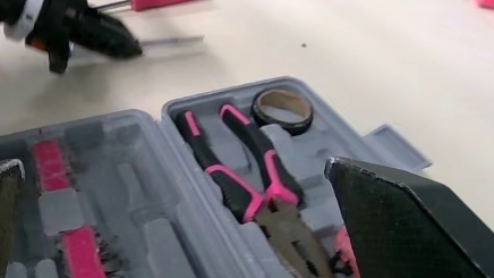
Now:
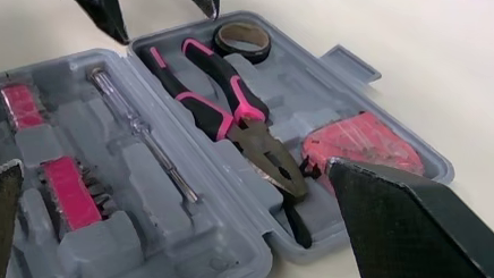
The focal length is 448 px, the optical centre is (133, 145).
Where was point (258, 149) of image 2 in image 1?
[287, 237]
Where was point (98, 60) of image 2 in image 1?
[131, 122]
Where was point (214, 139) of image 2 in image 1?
[241, 220]
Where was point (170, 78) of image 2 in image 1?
[203, 148]
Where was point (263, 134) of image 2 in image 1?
[293, 220]
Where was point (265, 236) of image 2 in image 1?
out of view
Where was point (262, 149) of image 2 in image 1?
[290, 237]
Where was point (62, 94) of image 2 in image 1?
[94, 154]
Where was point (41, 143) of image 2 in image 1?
[63, 210]
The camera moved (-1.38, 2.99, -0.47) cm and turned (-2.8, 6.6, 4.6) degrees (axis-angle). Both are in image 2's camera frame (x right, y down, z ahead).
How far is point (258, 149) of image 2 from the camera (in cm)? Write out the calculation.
Same point in image 1: (287, 237)
Lens distortion: small
With the camera's turn undone = (287, 237) rotated by (2.8, -6.6, -4.6) degrees = (236, 202)
Parallax in y = 202 - 149 = 53 px
Pixels from centre = 202 - 145 = 57 px
Depth = (focal length × move down - pixels from centre × move ahead) / parallax = (448 × 2.99 - 57 × (-0.47)) / 53 = (1339.52 - (-26.79)) / 53 = 1366.31 / 53 = 25.8 cm
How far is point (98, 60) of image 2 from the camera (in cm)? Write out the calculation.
Same point in image 1: (131, 122)
Lens distortion: small
With the camera's turn undone = (131, 122) rotated by (2.8, -6.6, -4.6) degrees = (76, 102)
Parallax in y = 102 - 60 = 42 px
Pixels from centre = 102 - 145 = -43 px
Depth = (focal length × move down - pixels from centre × move ahead) / parallax = (448 × 2.99 - (-43) × (-0.47)) / 42 = (1339.52 - 20.21) / 42 = 1319.31 / 42 = 31.4 cm
